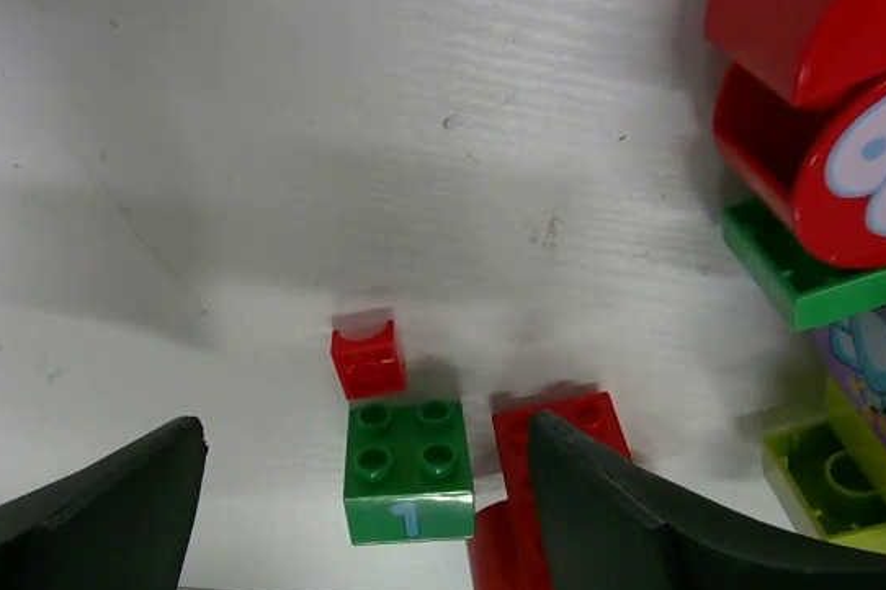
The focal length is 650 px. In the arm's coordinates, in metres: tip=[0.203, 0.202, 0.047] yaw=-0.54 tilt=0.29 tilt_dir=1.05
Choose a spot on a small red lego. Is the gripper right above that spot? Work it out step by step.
Small red lego: pixel (371, 370)
Spot straight below the gripper: (367, 378)
Offset right in the picture ≈ 0.002 m
Offset up in the picture ≈ 0.002 m
Picture right, in the arm's axes = (cos(yaw), sin(yaw)) = (cos(-0.54), sin(-0.54)) = (0.858, -0.514)
Picture up, in the arm's axes = (-sin(yaw), cos(yaw)) = (0.514, 0.858)
Move = offset right * picture right + offset up * picture up = 0.002 * (0.858, -0.514) + 0.002 * (0.514, 0.858) = (0.003, 0.001) m
Target = tip + move = (0.203, 0.202) + (0.003, 0.001) = (0.206, 0.203) m
Distance to move = sqrt(0.003^2 + 0.001^2) = 0.003 m
Lined up (within 0.02 m)? 0.003 < 0.02, so yes
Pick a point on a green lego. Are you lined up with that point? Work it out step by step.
Green lego: pixel (407, 468)
Spot straight below the gripper: (367, 378)
Offset right in the picture ≈ 0.010 m
Offset up in the picture ≈ -0.015 m
Picture right, in the arm's axes = (cos(yaw), sin(yaw)) = (cos(-0.54), sin(-0.54)) = (0.858, -0.514)
Picture up, in the arm's axes = (-sin(yaw), cos(yaw)) = (0.514, 0.858)
Move = offset right * picture right + offset up * picture up = 0.010 * (0.858, -0.514) + (-0.015) * (0.514, 0.858) = (0.001, -0.018) m
Target = tip + move = (0.203, 0.202) + (0.001, -0.018) = (0.204, 0.184) m
Distance to move = sqrt(0.001^2 + (-0.018)^2) = 0.018 m
Lined up (within 0.02 m)? 0.018 < 0.02, so yes
